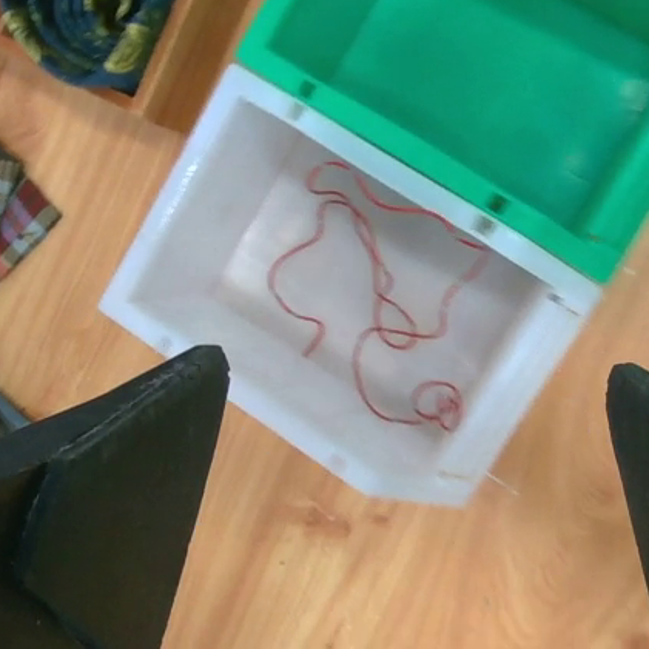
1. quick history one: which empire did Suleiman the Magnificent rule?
Suleiman the Magnificent ruled the Ottoman Empire.
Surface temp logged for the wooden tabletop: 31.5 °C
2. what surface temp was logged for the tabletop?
The tabletop's logged surface temp was 31.5 °C.
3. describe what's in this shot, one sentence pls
A gripper's two black jaws are over a wood-look surface with an open white box that has a red string lying inside and a green part attached along one side, plus some patterned fabric at the left edge.
4. Please, the length of the white bin at pixel (167, 241) in centimeters? Round it.
~18 cm
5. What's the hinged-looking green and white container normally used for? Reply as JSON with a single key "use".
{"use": "storing and organizing small items"}
6. how wide would u say the white bin at pixel (167, 241) is
Measure in centimeters. Round it.
~12 cm
